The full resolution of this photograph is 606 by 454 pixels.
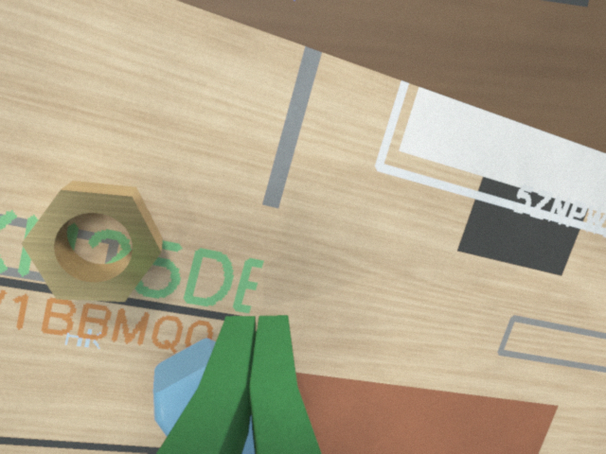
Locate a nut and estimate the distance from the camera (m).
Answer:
[79,270], 0.113 m

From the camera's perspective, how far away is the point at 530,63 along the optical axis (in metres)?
0.14

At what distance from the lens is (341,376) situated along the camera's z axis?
5.91 inches

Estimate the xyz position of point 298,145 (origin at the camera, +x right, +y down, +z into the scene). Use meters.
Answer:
(-0.001, -0.022, 0.129)

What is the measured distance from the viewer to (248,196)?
128 mm

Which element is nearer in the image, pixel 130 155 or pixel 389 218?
pixel 130 155

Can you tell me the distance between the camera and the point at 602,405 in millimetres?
184

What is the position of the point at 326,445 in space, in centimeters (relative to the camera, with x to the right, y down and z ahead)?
(0.8, 7.2, 15.5)

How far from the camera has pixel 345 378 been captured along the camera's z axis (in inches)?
5.93

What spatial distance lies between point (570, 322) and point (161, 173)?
0.487 feet

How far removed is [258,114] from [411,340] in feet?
0.28

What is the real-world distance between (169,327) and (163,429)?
0.03 metres

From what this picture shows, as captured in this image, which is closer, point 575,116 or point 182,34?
point 182,34

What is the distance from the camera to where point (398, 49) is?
13.1 cm

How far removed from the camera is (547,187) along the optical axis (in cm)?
15.3

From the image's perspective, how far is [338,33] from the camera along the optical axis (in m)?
0.13

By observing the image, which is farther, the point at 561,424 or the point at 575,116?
the point at 561,424

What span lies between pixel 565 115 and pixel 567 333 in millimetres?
77
